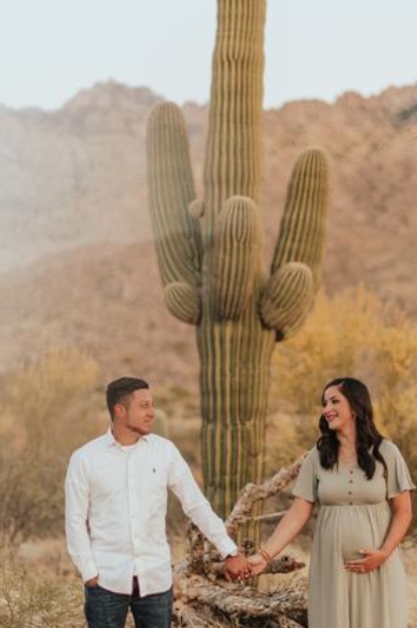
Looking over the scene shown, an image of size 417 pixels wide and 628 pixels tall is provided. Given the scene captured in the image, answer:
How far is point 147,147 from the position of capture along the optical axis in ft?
46.3

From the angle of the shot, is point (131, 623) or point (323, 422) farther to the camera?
point (131, 623)

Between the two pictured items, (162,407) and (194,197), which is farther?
(162,407)

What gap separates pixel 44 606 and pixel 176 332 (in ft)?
152

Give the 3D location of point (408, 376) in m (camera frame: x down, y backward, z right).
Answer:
(0.84, -17.94, 2.67)

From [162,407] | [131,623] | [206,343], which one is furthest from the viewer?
[162,407]

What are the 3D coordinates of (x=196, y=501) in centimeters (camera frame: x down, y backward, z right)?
(85, -612, -5)

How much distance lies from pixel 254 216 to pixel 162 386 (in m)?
37.5

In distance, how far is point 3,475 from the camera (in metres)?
17.7

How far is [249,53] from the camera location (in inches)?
521

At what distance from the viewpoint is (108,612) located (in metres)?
5.88

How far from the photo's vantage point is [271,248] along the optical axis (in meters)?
56.9

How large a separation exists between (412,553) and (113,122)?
62.7m

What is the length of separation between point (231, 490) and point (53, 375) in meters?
11.0

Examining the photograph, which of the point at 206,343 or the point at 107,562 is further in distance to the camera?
the point at 206,343

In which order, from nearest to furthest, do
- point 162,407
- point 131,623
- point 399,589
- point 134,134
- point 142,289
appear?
point 399,589 → point 131,623 → point 162,407 → point 142,289 → point 134,134

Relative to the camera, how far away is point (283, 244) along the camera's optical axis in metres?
13.0

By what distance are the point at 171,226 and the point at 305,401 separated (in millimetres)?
5439

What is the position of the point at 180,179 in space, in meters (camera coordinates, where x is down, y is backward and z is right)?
(-1.38, -13.76, -0.29)

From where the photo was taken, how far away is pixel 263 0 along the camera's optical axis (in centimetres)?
1338

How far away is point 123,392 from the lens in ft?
19.4

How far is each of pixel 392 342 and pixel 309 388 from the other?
128cm

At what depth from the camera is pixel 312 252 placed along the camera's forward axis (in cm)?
1316
